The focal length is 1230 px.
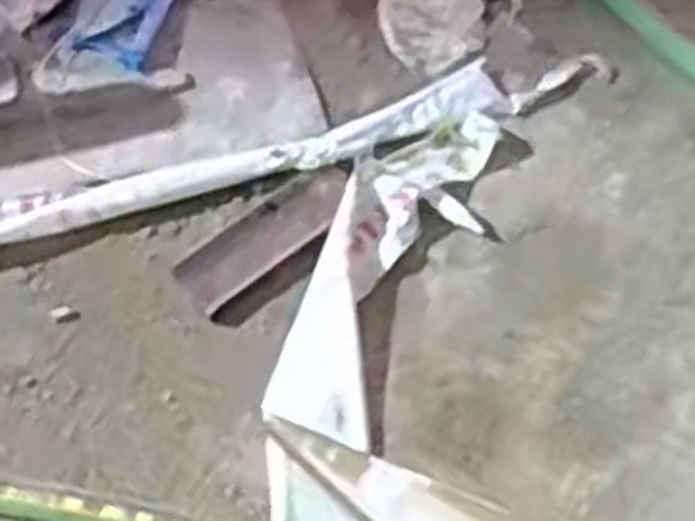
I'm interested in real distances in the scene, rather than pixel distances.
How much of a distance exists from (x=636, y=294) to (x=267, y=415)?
198 mm

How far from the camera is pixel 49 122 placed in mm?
622

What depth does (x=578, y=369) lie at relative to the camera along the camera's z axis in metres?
0.601

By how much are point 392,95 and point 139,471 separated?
0.249 metres

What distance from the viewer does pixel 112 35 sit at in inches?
25.98

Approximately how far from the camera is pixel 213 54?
66.2cm

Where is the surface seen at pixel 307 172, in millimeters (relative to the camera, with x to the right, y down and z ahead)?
(-21, -45, 628)

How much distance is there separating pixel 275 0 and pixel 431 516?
0.309 m

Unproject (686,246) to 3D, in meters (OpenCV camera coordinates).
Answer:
(0.169, -0.007, 0.641)

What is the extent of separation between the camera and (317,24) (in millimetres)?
681

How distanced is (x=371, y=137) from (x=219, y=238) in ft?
0.310

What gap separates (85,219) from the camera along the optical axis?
598 millimetres

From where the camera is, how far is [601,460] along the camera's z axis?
57.9 centimetres

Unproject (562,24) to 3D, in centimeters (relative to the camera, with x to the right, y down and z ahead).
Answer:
(11.8, -13.1, 70.3)

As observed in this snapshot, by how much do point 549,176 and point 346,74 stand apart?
12.0 centimetres

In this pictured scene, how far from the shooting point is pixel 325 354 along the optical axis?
1.894ft

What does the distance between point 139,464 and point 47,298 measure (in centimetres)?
9.7

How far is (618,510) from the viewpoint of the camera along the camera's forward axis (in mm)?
566
